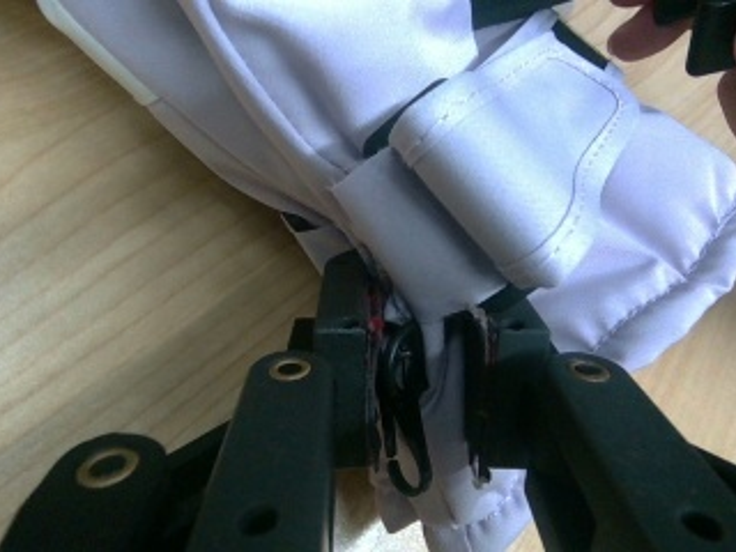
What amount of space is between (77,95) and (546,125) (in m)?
0.111

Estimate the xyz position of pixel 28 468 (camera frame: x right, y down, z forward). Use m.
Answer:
(-0.062, 0.035, 0.090)

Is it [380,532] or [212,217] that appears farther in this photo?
[212,217]

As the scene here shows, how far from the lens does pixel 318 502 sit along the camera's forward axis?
1.95 inches

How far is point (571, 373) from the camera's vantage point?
0.072 metres

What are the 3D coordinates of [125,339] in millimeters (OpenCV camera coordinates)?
(-52, 14, 106)

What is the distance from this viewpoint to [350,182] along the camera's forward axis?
78mm

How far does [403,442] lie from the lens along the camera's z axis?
9.0 cm

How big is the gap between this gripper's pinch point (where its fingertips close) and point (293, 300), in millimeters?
30

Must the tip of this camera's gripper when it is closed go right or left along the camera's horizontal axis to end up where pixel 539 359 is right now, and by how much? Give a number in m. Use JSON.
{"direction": "right", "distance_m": 0.018}

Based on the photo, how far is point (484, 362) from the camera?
0.259ft

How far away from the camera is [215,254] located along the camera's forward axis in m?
0.122

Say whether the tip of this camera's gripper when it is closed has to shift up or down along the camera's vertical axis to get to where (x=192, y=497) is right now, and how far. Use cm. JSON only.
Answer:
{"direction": "down", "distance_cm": 2.1}

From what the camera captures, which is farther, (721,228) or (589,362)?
(721,228)

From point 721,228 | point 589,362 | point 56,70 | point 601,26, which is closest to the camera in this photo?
point 589,362

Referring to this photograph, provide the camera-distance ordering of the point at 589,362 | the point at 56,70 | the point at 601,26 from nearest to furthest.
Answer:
the point at 589,362
the point at 56,70
the point at 601,26

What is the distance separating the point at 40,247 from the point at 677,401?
199 millimetres

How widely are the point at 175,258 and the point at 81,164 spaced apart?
3.1 centimetres

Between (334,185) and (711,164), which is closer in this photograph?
(334,185)

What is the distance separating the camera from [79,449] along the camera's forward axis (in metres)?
0.060

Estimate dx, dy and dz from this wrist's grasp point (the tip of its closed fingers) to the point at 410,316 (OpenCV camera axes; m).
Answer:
(-0.001, -0.001, -0.028)

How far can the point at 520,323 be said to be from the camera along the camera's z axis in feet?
0.259

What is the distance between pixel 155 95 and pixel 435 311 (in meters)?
0.059

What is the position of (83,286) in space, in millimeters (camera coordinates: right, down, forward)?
(-61, 2, 106)

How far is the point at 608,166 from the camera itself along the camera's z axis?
81 millimetres

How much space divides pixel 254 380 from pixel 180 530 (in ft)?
0.066
